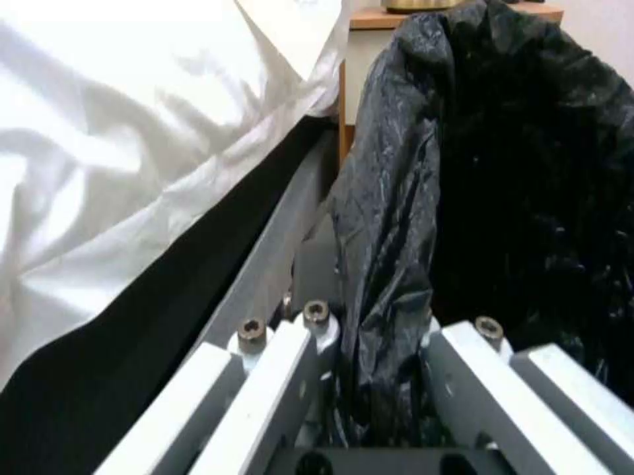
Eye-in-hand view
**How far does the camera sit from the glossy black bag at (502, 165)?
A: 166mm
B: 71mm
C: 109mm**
A

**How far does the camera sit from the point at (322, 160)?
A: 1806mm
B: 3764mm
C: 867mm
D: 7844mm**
C

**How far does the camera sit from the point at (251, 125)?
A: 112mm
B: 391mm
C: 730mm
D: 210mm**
B

